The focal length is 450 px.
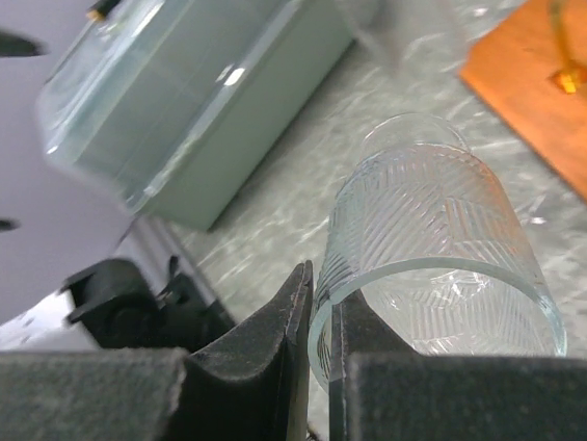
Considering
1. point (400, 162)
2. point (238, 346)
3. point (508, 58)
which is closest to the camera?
point (238, 346)

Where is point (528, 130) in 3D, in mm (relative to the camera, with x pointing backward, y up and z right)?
(-350, 74, 193)

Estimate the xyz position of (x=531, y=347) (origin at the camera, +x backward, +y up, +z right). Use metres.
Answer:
(-0.132, -0.039, 0.074)

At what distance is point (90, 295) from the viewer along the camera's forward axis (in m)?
0.439

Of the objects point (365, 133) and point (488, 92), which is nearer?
point (488, 92)

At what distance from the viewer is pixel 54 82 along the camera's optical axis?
570 millimetres

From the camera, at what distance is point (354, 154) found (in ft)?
1.646

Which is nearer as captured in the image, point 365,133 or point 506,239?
point 506,239

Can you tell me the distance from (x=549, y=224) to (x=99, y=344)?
0.407 meters

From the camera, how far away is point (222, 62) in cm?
50.7

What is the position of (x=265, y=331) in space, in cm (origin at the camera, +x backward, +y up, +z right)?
(-9.1, -2.2, -0.5)

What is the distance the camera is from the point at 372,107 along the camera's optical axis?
1.685 feet

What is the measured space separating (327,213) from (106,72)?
26.8 cm

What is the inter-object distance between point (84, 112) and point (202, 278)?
0.770 feet

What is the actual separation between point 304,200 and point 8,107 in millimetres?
403

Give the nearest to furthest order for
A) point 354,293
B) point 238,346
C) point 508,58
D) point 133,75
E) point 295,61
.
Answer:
point 238,346, point 354,293, point 508,58, point 133,75, point 295,61

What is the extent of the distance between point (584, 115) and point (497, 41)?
0.127m

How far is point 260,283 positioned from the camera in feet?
1.695

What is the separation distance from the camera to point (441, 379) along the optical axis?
0.103 feet

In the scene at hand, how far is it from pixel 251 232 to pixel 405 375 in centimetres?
53.7

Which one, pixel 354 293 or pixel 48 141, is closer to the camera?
pixel 354 293

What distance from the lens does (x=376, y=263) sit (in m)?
0.119

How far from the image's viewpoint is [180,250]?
65.1 centimetres
